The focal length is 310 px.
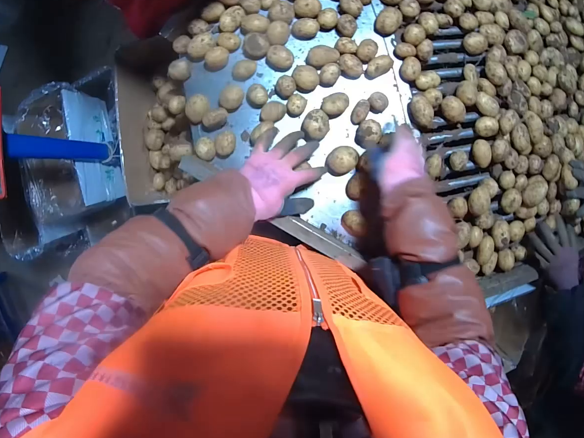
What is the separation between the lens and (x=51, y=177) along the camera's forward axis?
0.85 m

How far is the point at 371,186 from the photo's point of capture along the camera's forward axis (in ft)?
1.73

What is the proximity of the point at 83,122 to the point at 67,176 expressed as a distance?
26.5 cm

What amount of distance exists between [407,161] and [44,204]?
1026 millimetres

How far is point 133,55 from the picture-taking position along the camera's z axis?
63.7cm

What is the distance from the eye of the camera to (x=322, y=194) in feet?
1.83

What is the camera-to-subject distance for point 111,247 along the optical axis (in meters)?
0.29

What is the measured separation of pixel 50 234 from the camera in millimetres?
779

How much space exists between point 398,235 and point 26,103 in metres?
1.11

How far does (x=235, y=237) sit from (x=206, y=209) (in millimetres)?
55

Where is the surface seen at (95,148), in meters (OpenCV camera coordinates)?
(-0.624, -0.215, 0.808)

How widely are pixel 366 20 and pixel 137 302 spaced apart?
60.8cm

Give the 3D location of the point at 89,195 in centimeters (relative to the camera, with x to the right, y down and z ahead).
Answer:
(-60.6, -5.8, 77.1)

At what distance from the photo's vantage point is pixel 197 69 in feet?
1.72

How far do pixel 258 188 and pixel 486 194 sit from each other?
1.365 feet

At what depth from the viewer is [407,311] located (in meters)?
0.37

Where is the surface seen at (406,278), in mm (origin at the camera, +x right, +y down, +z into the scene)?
(158, 83, 396)

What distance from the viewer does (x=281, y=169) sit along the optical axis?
1.524 ft
